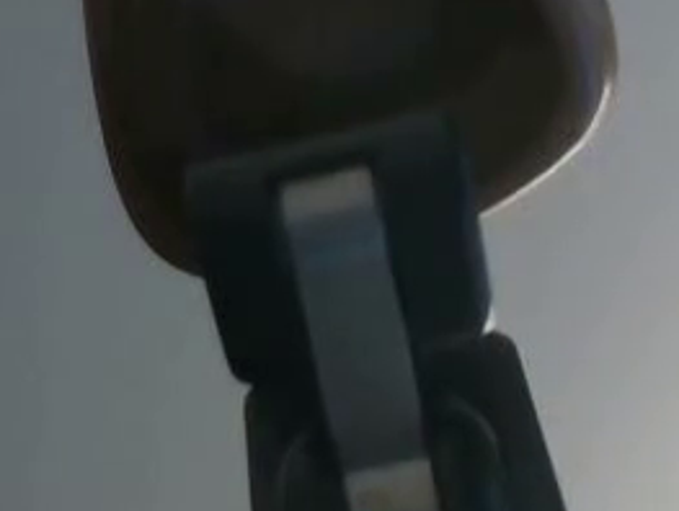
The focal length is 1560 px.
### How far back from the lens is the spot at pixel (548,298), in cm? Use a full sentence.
In camera coordinates, the spot at pixel (548,298) has a depth of 129.8 cm.

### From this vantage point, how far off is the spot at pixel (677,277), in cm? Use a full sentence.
The camera is separated from the spot at pixel (677,277) by 131.4 cm.

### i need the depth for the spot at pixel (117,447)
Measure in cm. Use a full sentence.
Along the camera's viewing axis, the spot at pixel (117,447) is 127.7 cm out.

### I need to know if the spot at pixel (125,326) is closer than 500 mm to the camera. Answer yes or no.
no

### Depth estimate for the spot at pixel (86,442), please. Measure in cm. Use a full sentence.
The spot at pixel (86,442) lies at roughly 127.1 cm from the camera.

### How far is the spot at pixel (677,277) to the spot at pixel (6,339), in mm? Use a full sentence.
The Euclidean distance from the spot at pixel (677,277) to the spot at pixel (6,339) measures 541 mm.

